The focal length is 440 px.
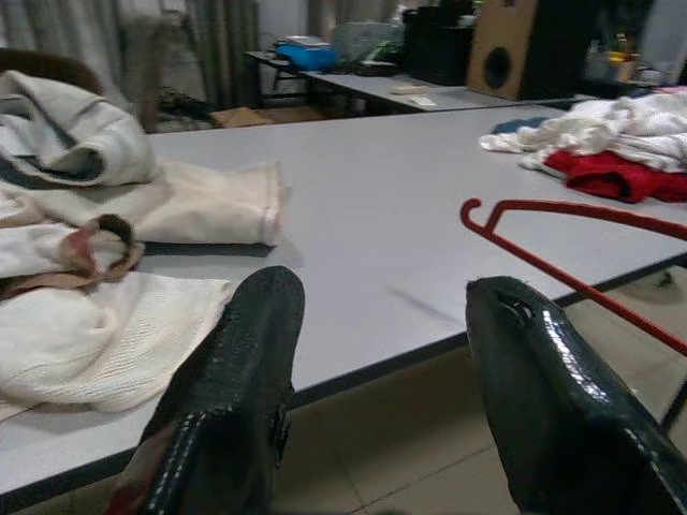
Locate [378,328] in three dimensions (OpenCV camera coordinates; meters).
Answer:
(0.025, 0.054, 0.338)

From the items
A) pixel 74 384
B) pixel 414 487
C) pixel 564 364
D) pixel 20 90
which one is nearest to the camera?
pixel 564 364

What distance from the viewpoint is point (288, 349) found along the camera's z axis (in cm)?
8.4

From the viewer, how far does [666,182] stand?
1.965 ft

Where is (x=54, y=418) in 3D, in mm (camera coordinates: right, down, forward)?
(-173, 95, 258)

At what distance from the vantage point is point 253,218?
0.402m

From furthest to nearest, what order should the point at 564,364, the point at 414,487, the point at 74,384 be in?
1. the point at 414,487
2. the point at 74,384
3. the point at 564,364

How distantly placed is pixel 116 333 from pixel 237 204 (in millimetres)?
159

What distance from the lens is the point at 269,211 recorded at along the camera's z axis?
16.07 inches

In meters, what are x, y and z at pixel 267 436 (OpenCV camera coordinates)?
(-0.012, 0.027, 0.067)

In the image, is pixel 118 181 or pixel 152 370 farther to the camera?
pixel 118 181

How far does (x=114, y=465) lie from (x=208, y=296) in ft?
0.447

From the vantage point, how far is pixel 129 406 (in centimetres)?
26.5

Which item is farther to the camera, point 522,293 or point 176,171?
point 176,171

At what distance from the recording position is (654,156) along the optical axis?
60.5cm

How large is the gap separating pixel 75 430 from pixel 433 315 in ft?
0.836

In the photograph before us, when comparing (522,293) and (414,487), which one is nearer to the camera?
(522,293)

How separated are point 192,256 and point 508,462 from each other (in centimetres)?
38.5

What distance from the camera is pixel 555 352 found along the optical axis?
0.219 feet

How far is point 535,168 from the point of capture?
2.317 feet

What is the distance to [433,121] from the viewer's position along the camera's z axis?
97.2 centimetres

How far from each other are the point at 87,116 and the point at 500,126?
734 millimetres

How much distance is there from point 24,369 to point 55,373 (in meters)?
0.017
